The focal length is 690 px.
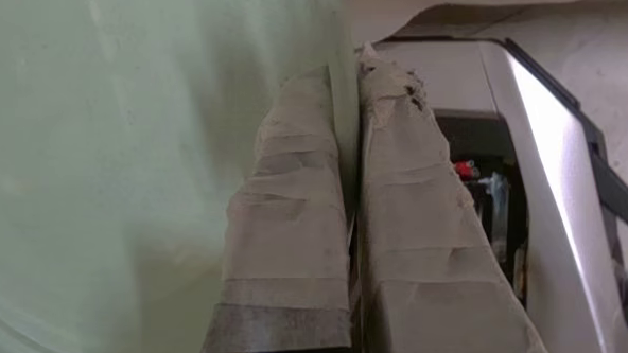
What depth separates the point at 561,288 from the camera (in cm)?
88.4

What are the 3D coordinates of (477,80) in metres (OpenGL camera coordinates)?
(0.204, 0.121, -0.849)

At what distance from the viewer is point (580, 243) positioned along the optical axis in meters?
0.865

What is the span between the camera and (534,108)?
2.764 feet

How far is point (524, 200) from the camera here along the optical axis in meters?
0.893

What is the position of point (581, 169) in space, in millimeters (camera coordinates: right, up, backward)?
(333, 10, -861)

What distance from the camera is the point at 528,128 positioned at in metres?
0.850

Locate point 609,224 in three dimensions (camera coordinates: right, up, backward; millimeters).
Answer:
(369, -58, -869)

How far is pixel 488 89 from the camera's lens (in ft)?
2.792

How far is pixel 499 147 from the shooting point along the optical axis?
848 millimetres

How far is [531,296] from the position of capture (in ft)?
2.956

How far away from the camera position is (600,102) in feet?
3.428
